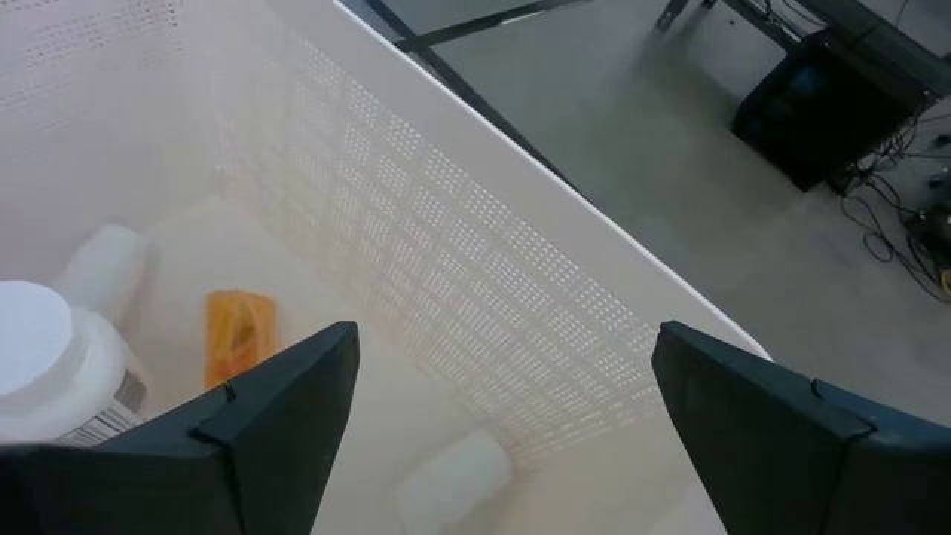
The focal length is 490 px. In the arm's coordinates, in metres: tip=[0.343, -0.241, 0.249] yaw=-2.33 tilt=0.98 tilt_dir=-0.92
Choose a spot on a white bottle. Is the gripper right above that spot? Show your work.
White bottle: pixel (75, 385)
Going straight down, the gripper lands at: (401, 502)
Error right in the image ~ -0.143 m
Error up in the image ~ 0.020 m
Image right, in the arm's axes = (cos(yaw), sin(yaw)) = (cos(-2.33), sin(-2.33)) = (-0.688, -0.725)
Image up, in the arm's axes = (-sin(yaw), cos(yaw)) = (0.725, -0.688)
Move = error right * image right + error up * image up = -0.143 * (-0.688, -0.725) + 0.020 * (0.725, -0.688) = (0.113, 0.090) m
New position = tip + move = (0.343, -0.241) + (0.113, 0.090) = (0.456, -0.151) m
Length of the move = sqrt(0.113**2 + 0.090**2) = 0.144 m
Lined up (within 0.02 m)? 0.144 >= 0.02, so no
